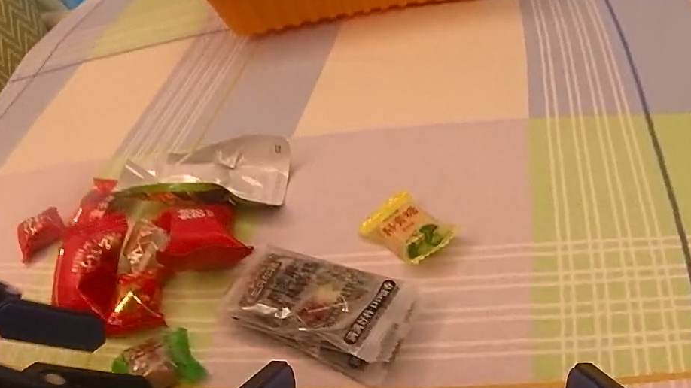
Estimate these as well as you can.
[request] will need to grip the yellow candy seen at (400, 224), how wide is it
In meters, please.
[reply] 0.025m
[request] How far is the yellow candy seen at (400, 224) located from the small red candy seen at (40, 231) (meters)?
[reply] 0.242m
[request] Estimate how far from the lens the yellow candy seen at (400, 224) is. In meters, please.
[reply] 0.270m
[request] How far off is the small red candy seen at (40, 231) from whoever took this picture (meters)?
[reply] 0.303m
